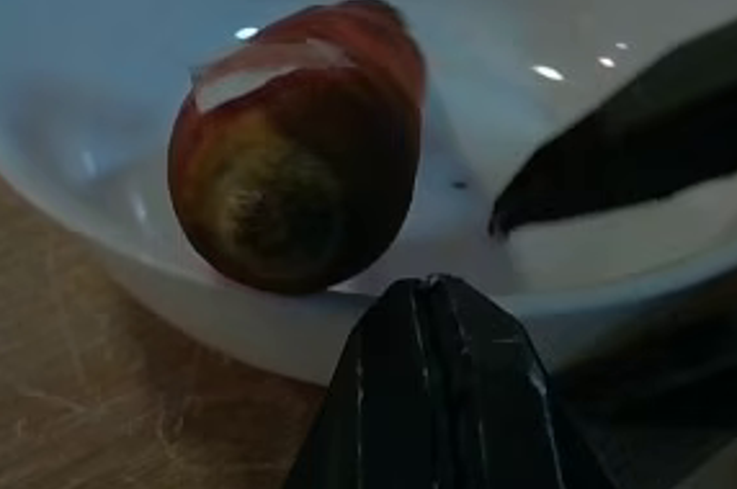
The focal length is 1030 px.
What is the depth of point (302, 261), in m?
0.121
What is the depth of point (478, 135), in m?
0.220
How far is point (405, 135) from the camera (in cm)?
12.6
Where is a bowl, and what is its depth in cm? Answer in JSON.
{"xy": [39, 14], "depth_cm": 19.4}
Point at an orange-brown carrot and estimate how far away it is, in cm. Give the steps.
Pixel: (297, 142)
Edges: (168, 146), (421, 146)
Apparent size = 421 - 168 = 253 px
True size ≈ 3.1 cm
Distance = focal length × true size / apparent size = 1030 × 3.1 / 253 = 12.6 cm
